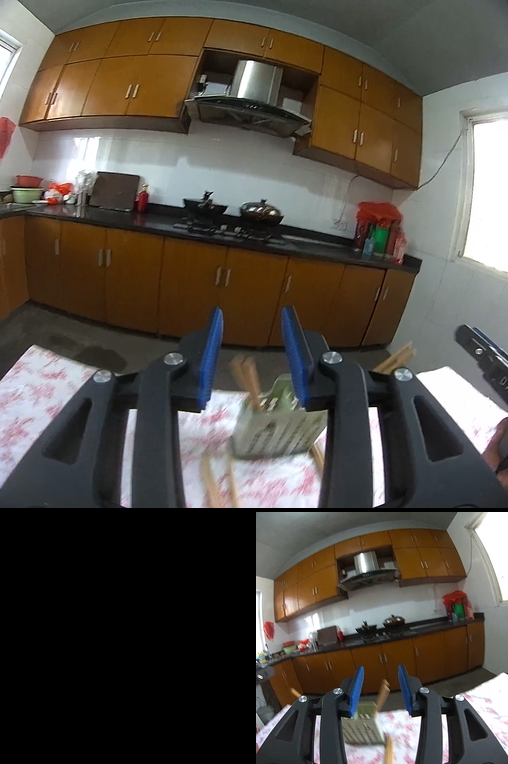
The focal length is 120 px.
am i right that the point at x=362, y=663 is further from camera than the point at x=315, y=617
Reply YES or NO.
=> NO
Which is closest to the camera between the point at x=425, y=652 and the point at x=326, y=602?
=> the point at x=425, y=652
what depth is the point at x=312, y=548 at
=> 1.48 meters
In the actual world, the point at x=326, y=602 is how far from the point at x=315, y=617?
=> 0.50 meters
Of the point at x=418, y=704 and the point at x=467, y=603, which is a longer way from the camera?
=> the point at x=467, y=603
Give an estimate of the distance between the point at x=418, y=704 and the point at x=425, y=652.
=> 1.41 meters
